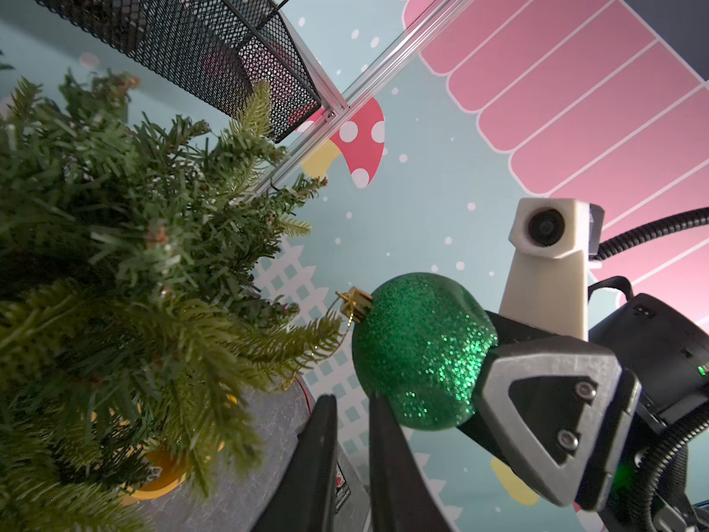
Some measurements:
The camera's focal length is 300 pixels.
The spot at pixel (296,155) — depth? Use centimeters. No need to be exact. Just the number. 71
Roughly how much farther back than the spot at pixel (137,174) is the spot at pixel (386,130)? Use centimeters. No need to be exact. Just the number. 56
Depth estimate for the spot at pixel (604,415), please. Use centimeters. No need to be exact. Just the number. 14
Compute the norm of the vector from the spot at pixel (337,80) to the spot at pixel (386,130). Use centimeters. No need to be exact. Just the number. 15
Distance of the spot at pixel (444,91) from the lens? Use centimeters. No need to be exact. Just the number. 62
depth of the spot at pixel (361,67)
Use centimeters. No need to be exact. Just the number. 67
